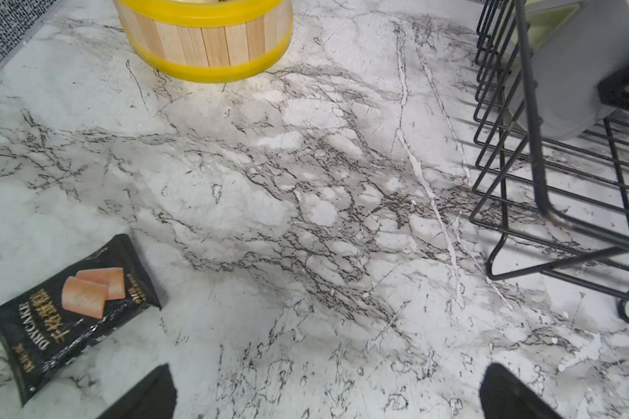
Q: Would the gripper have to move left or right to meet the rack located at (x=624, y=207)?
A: right
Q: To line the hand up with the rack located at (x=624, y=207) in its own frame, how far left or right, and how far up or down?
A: 25.6 cm to the right, then 3.2 cm down
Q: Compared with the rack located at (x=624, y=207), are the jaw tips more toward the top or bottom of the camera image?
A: bottom
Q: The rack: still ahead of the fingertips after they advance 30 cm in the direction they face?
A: no
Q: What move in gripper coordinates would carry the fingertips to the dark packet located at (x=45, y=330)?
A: 14.8 cm to the left, then 4.3 cm down, then 5.7 cm forward
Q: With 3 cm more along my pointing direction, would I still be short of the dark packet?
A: yes
